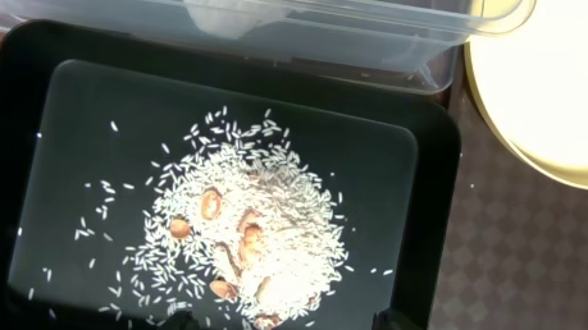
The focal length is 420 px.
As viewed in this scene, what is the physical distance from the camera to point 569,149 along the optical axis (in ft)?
0.952

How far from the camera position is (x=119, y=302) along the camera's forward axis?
0.852 ft

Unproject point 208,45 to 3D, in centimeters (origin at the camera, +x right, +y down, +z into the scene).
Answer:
(-5.5, -7.6, 26.6)

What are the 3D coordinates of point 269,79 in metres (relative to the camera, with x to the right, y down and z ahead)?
(-0.015, -0.052, 0.259)

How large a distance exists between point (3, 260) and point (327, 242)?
206mm

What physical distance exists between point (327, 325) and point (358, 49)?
176mm

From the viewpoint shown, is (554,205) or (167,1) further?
(554,205)

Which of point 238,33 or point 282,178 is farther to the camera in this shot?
point 282,178

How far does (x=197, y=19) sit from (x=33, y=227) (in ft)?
0.549

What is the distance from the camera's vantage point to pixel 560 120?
0.292 m

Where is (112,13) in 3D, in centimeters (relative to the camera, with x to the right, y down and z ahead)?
(-9.9, -8.2, 22.6)

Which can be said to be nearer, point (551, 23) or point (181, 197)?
point (181, 197)

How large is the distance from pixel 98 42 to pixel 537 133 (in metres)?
0.290

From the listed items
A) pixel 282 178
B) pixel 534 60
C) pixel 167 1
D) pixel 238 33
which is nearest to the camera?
pixel 167 1

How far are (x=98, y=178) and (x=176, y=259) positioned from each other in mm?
72

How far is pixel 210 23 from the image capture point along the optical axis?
0.772 feet

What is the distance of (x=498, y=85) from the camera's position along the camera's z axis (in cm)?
28.8

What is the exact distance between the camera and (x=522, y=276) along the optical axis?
0.933 feet

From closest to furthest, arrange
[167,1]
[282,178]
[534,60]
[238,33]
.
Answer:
[167,1] → [238,33] → [282,178] → [534,60]

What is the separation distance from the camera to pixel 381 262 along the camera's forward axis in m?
0.277

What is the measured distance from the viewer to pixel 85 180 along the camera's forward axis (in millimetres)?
263

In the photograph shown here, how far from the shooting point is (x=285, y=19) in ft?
0.689

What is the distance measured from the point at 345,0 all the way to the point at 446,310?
0.689ft
